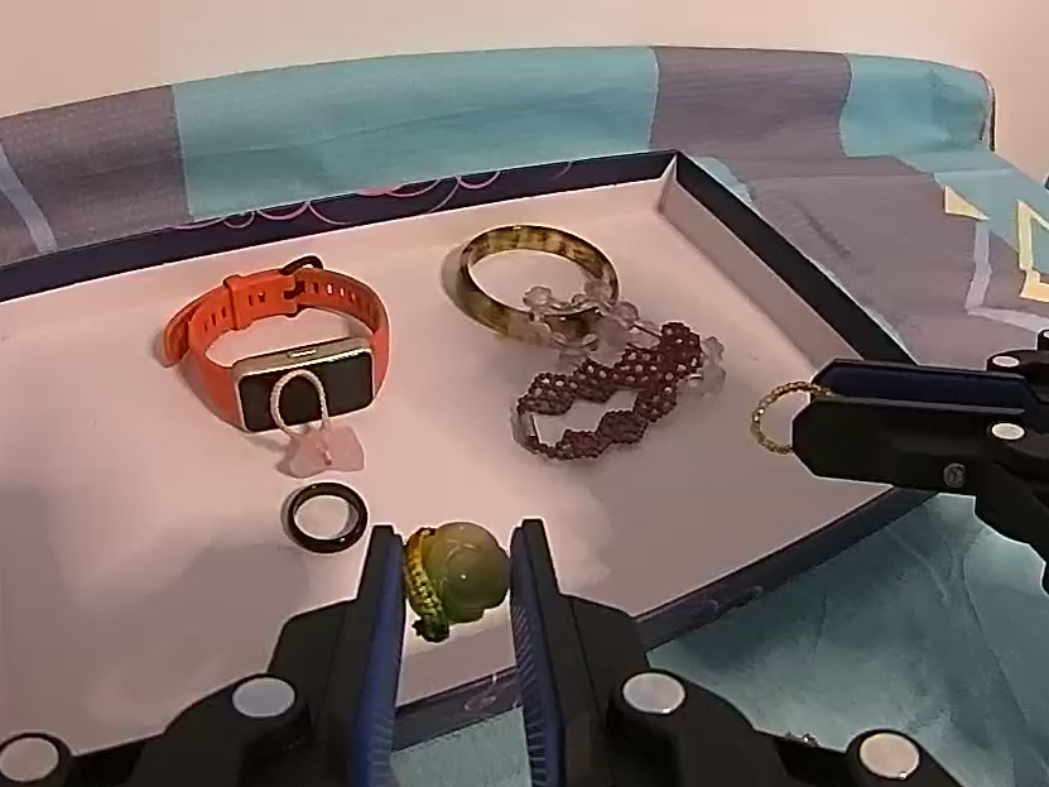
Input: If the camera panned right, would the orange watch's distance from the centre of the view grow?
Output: Yes
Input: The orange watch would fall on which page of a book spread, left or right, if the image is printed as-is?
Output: Left
